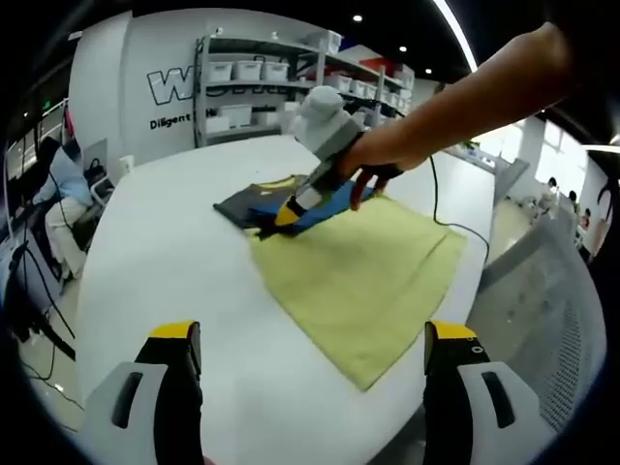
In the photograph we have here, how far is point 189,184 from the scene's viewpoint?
1.556 ft

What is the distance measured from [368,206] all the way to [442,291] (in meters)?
0.237

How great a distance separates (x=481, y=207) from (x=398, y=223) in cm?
43.0

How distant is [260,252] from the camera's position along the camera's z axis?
0.275 meters

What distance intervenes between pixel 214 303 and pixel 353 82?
3545 mm

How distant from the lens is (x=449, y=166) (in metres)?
1.020

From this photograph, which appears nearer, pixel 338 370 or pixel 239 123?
pixel 338 370

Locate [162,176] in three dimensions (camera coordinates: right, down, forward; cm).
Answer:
(-51.1, -18.5, 53.5)

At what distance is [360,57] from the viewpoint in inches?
119.86

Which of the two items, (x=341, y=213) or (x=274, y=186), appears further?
(x=274, y=186)

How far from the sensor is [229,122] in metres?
1.973

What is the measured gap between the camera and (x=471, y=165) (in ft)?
4.458

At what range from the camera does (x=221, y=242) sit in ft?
0.949

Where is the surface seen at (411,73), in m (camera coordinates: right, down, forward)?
(2.537, -4.152, 3.733)

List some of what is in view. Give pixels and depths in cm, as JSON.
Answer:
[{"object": "template", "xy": [357, 275], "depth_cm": 25.6}, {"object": "garment", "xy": [254, 201], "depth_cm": 39.6}, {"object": "counter", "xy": [156, 271], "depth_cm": 22.2}]

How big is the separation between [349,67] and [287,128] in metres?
1.923

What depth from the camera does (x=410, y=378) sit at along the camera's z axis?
5.63 inches

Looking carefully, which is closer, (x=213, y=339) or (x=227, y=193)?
(x=213, y=339)
